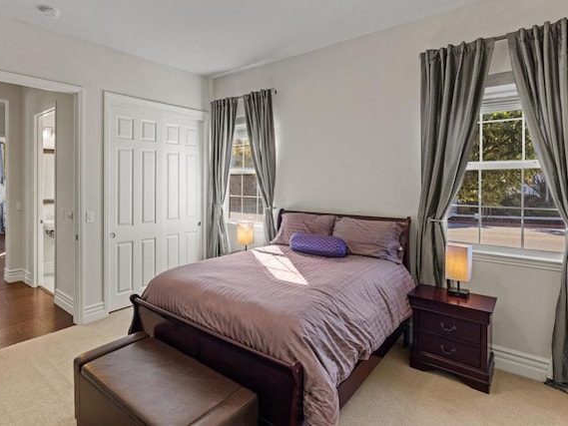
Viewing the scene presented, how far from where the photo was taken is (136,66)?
3883 mm

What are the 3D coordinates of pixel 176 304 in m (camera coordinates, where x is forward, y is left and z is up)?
(2.26, 0.70, -0.60)

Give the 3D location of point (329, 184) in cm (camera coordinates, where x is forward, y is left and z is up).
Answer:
(374, -48, 31)

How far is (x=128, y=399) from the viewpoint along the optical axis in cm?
159

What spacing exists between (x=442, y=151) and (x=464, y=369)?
1655 mm

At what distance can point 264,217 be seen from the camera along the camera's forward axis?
430cm

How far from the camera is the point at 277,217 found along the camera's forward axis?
4164 millimetres

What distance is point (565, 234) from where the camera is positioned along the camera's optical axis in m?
2.53

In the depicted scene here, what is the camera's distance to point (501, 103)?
9.32ft

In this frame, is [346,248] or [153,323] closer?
[153,323]

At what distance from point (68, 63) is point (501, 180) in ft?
13.2

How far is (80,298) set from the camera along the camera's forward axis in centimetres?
351

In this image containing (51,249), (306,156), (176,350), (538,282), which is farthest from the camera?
(51,249)

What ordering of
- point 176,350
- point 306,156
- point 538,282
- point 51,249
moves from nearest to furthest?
point 176,350 < point 538,282 < point 306,156 < point 51,249

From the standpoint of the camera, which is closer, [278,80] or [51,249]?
[278,80]

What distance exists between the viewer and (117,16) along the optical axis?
2968 mm

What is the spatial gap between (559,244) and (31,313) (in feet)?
16.3

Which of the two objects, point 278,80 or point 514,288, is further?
point 278,80

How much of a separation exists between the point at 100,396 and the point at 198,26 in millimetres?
3022

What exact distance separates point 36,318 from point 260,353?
10.2 feet

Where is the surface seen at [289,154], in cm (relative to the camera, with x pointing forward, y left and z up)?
(404, -7, 68)

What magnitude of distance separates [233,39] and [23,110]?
10.5 feet

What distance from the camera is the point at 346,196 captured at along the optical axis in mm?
3615
